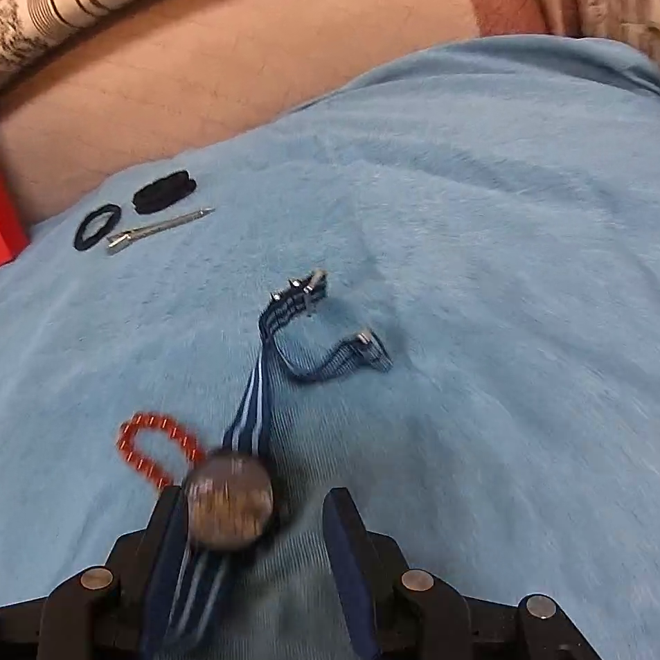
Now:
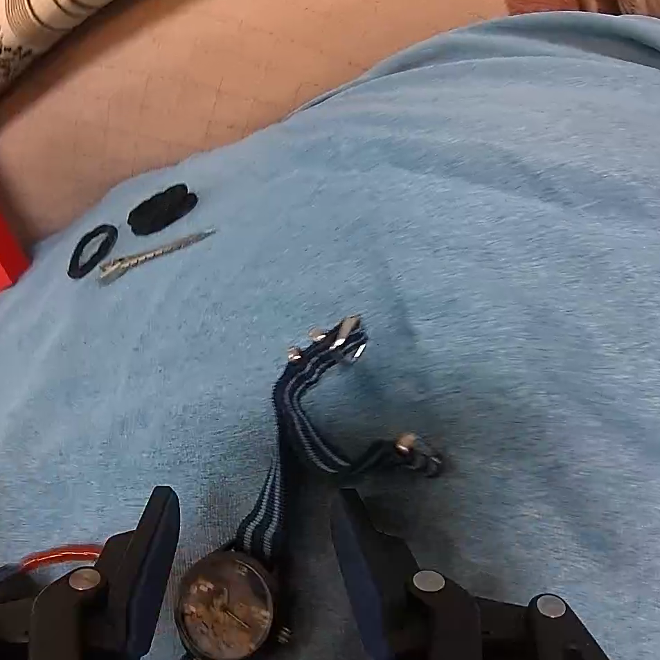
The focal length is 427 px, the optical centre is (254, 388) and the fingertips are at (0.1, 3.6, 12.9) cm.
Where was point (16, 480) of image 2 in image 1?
[27, 417]
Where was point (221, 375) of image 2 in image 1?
[225, 317]
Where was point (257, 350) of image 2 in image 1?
[255, 297]
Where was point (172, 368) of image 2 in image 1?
[180, 314]
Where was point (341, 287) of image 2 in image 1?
[324, 249]
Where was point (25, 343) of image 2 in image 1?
[34, 304]
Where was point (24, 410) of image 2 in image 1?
[38, 357]
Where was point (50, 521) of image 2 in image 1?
[62, 447]
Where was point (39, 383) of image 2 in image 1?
[52, 335]
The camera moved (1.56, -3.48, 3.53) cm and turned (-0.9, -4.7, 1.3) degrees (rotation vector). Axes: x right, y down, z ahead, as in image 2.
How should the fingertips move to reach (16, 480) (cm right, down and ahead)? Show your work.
In image 1: (27, 417)
Lens distortion: too large to triangulate
Estimated depth ≈ 20.9 cm
Right of the camera ≈ -13.4 cm
Down from the camera ≈ 5.2 cm
From the fingertips = (right, down, depth) - fingertips = (-13.4, 5.2, 20.9) - (0.1, 3.6, 12.9) = (-13.5, 1.6, 8.0) cm
Is that point where the fingertips would close? no
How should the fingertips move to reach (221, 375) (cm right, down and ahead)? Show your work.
In image 1: (225, 317)
Lens distortion: small
Without the rotation = (225, 317) rotated by (0.9, 4.7, -1.3) degrees = (258, 311)
Parallax in y = 311 - 375 = -64 px
Pixels from centre = 311 - 388 = -77 px
Depth = (focal length × move down - pixels from centre × move ahead) / parallax = (427 × (-3.48) - (-77) × 3.53) / (-64) = (-1485.96 - (-271.81)) / (-64) = -1214.15 / (-64) = 19.0 cm
Right of the camera = (x - centre x) × depth / focal length = (221 - 254) × 19.0 / 427 = -1.5 cm
Down from the camera = (y - centre y) × depth / focal length = (375 - 388) × 19.0 / 427 = -0.6 cm
From the fingertips = (right, down, depth) - fingertips = (-1.5, -0.6, 19.0) - (0.1, 3.6, 12.9) = (-1.6, -4.2, 6.1) cm
Is that point where the fingertips would close? no
